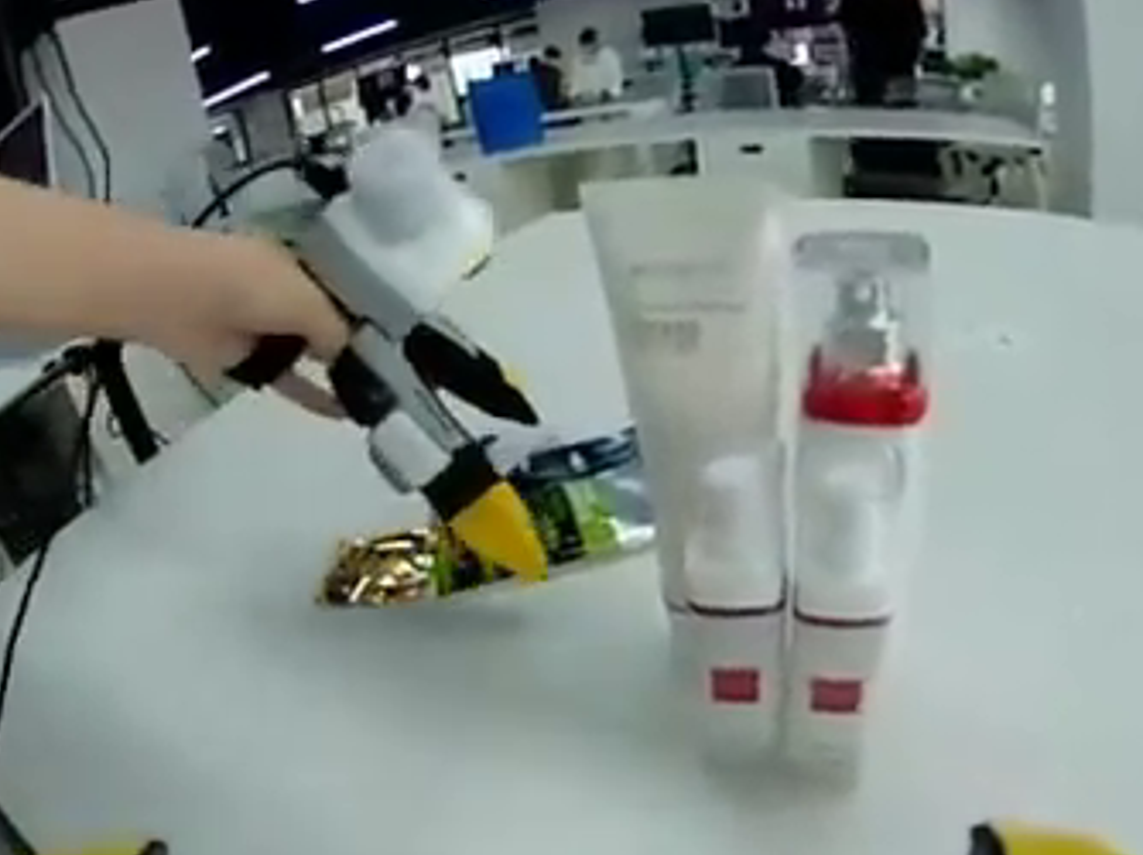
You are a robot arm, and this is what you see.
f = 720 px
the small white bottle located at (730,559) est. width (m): 0.025
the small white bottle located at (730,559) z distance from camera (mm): 185
